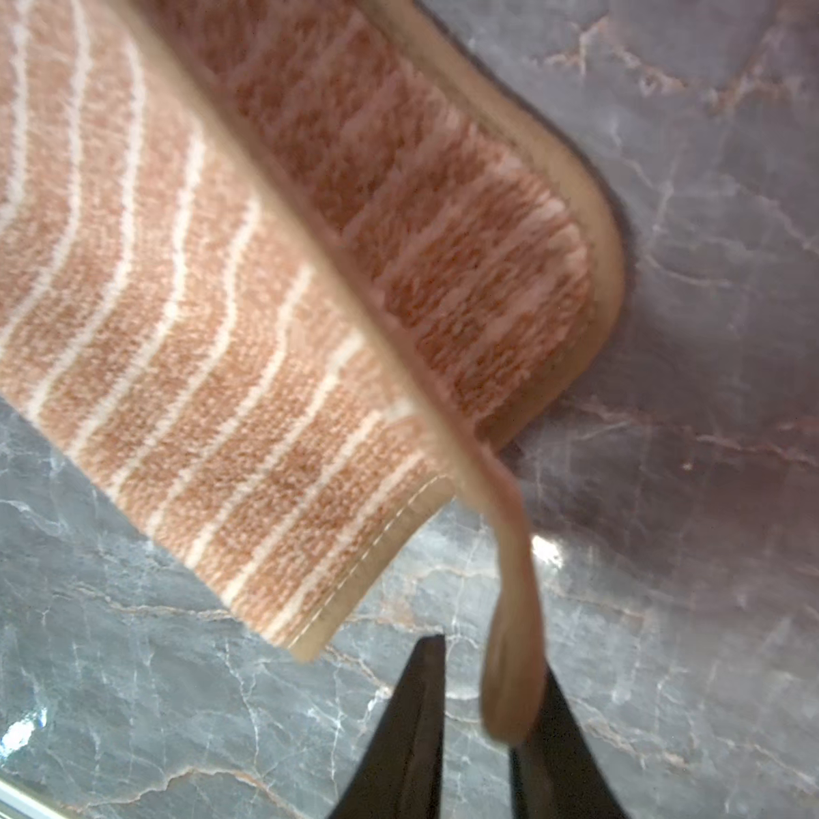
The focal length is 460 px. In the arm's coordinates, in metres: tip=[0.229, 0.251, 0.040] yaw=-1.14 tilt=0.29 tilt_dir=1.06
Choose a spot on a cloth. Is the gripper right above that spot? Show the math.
Cloth: pixel (142, 284)
Spot straight below the gripper: (492, 574)
Offset right in the image ≈ -0.082 m
Offset up in the image ≈ 0.071 m
Image right, in the arm's axes = (cos(yaw), sin(yaw)) = (cos(-1.14), sin(-1.14)) = (0.418, -0.909)
Image up, in the arm's axes = (-sin(yaw), cos(yaw)) = (0.909, 0.418)
Move = offset right · image right + offset up · image up = -0.082 · (0.418, -0.909) + 0.071 · (0.909, 0.418) = (0.030, 0.104) m
New position = tip + move = (0.229, 0.251) + (0.030, 0.104) = (0.259, 0.355) m
Length of the move = √(0.030² + 0.104²) = 0.108 m
Lined up (within 0.02 m)? 0.108 ≥ 0.02, so no
